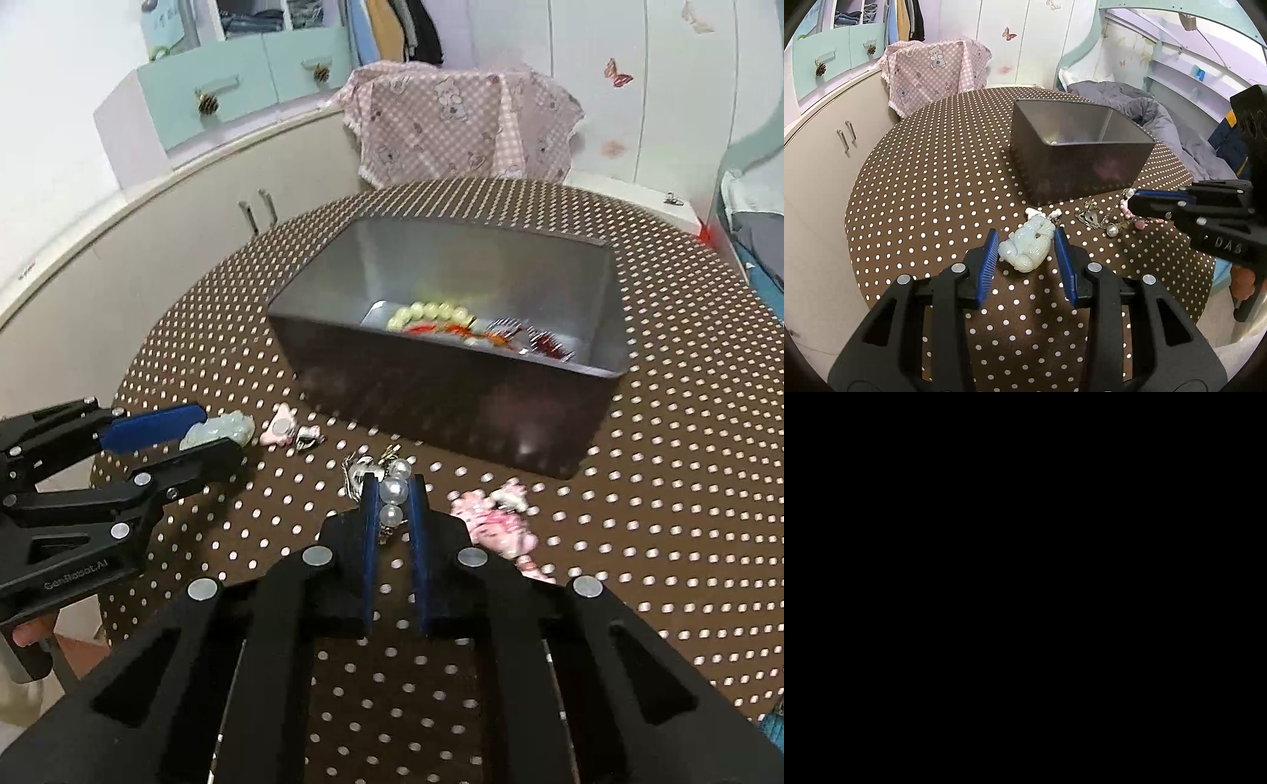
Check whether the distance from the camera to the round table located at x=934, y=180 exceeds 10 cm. yes
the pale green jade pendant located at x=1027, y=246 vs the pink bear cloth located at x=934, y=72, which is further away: the pink bear cloth
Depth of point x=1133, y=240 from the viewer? roughly 15.3 cm
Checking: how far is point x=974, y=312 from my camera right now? roughly 10.0 cm
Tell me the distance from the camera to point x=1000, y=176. roughly 19.3 cm
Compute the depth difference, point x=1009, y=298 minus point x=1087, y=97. roughly -112.9 cm
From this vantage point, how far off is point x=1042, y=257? roughly 11.4 cm
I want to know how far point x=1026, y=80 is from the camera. roughly 152.0 cm
